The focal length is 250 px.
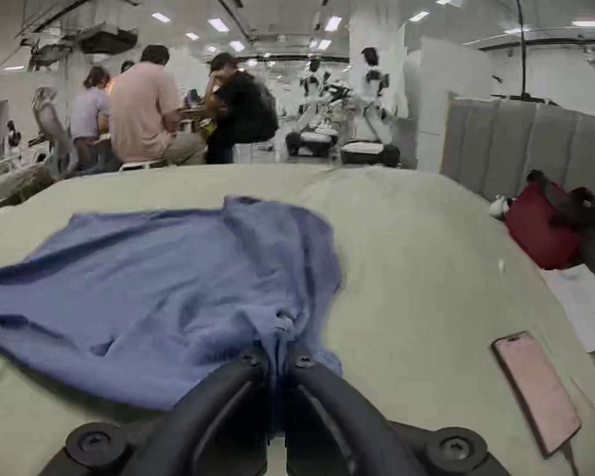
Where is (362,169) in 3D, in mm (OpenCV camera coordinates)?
(218, -229, 798)

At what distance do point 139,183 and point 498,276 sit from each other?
0.96 meters

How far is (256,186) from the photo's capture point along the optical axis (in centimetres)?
65.5

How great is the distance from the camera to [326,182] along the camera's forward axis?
2.245ft

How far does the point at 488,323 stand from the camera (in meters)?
0.24

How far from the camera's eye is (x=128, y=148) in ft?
4.01

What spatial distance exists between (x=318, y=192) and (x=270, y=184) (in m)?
0.15

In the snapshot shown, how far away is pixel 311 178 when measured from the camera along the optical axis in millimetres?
721

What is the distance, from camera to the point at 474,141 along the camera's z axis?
0.74 m

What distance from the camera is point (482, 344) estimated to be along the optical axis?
218 mm

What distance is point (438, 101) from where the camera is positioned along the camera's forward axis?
90.91 inches

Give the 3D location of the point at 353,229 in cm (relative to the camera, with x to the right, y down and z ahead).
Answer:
(10.1, -1.6, 44.5)

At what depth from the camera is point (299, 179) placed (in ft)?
2.35

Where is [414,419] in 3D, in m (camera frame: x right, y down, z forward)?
(0.101, 0.152, 0.160)
